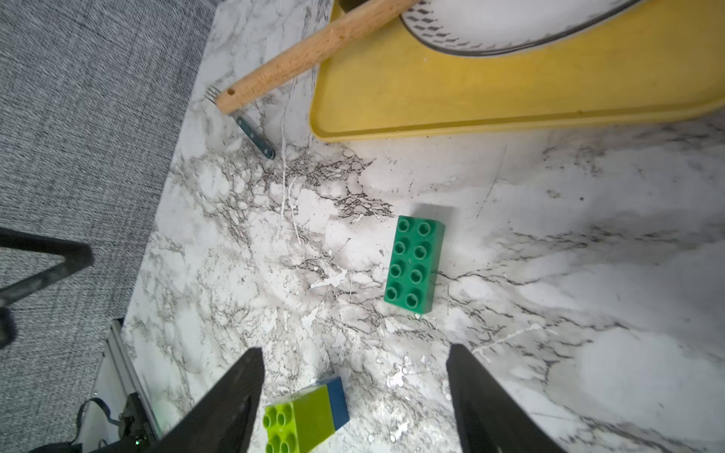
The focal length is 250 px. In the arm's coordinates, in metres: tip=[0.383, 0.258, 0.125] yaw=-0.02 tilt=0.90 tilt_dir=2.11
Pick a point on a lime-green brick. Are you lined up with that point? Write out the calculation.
Lime-green brick: at (298, 423)
Where the gripper would land if lowered straight down: (441, 330)
Gap right in the picture ≈ -0.089 m
Gap up in the picture ≈ -0.058 m
Picture right, in the arm's axes = (cos(yaw), sin(yaw)) = (cos(-0.02), sin(-0.02)) = (1.000, -0.020)
Picture up, in the arm's axes = (-sin(yaw), cos(yaw)) = (0.020, 1.000)
Move = gap right * picture right + gap up * picture up = -0.089 * (1.000, -0.020) + (-0.058) * (0.020, 1.000) = (-0.090, -0.056) m
New position = tip + move = (0.383, 0.258) + (-0.090, -0.056) = (0.293, 0.202) m
Distance to move = sqrt((-0.090)^2 + (-0.056)^2) = 0.106 m
Lined up (within 0.02 m)? 0.106 >= 0.02, so no
